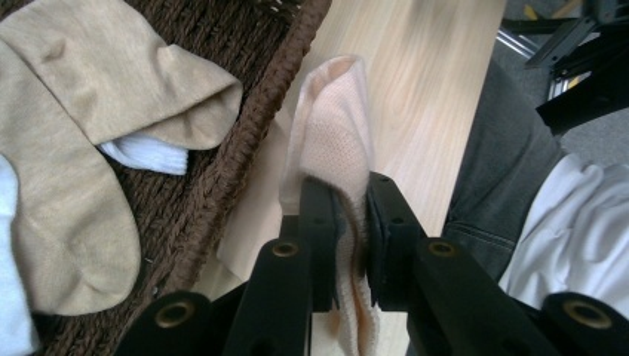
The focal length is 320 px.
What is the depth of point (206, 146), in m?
0.196
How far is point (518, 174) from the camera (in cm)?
37.3
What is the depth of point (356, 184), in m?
0.095
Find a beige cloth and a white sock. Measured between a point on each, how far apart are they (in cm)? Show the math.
Beige cloth: pixel (97, 82), depth ≈ 18.0 cm
White sock: pixel (140, 152), depth ≈ 18.8 cm
Difference across the image ≈ 4.4 cm
Depth difference = 18.8 − 18.0 = 0.8 cm
Total distance = √(difference across the image² + depth difference²) = √(4.4² + 0.8²) = 4.5 cm
